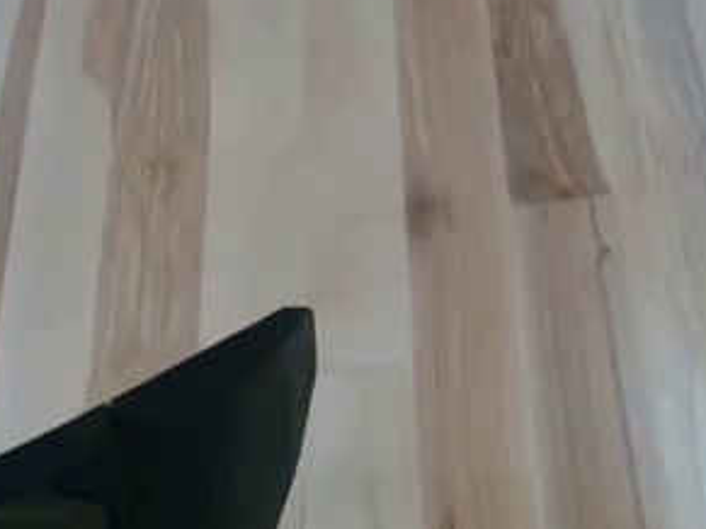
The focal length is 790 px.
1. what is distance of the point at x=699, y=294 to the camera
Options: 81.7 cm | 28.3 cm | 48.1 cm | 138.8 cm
28.3 cm
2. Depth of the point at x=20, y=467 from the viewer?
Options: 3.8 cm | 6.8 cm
6.8 cm
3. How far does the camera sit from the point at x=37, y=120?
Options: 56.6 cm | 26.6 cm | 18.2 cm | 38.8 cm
38.8 cm
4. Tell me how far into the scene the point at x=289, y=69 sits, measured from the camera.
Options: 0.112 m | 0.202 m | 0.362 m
0.362 m
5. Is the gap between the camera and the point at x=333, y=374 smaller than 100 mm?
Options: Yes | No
No
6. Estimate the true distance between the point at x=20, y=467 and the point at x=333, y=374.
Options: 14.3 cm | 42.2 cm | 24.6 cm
24.6 cm
